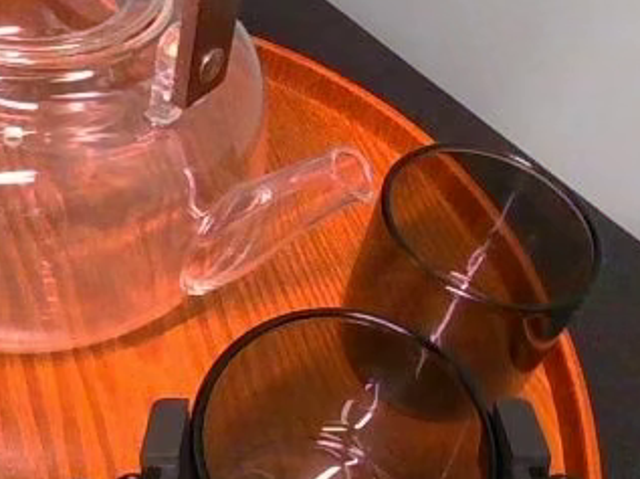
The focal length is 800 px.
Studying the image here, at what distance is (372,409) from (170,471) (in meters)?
0.062

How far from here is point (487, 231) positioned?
0.265 m

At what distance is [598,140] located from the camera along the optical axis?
13.73 inches

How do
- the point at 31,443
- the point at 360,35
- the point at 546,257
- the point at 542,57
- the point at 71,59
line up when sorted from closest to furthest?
the point at 71,59, the point at 31,443, the point at 546,257, the point at 542,57, the point at 360,35

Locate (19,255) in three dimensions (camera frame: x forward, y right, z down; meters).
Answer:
(0.206, -0.078, 0.004)

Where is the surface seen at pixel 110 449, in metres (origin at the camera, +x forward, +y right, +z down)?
(0.224, -0.058, 0.058)

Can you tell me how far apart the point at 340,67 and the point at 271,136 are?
0.268ft

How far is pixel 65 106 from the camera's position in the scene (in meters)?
0.199

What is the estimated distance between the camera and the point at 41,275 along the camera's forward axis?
0.210 metres

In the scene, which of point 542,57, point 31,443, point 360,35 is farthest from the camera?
point 360,35

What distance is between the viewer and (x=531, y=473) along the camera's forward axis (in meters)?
0.164

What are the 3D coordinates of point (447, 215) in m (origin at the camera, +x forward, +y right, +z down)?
(0.265, 0.042, -0.008)

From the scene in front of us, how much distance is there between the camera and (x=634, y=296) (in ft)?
1.049

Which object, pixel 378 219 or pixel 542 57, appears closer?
pixel 378 219

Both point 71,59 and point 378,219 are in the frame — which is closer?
point 71,59

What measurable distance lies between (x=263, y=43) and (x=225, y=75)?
0.156m

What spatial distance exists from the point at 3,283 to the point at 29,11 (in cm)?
7.2

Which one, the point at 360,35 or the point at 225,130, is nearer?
the point at 225,130

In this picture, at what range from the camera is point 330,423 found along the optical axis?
0.208 metres

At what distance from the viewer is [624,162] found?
0.343m

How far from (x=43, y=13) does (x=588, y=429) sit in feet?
0.652

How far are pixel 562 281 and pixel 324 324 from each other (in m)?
0.088

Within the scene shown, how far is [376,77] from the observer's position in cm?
39.6
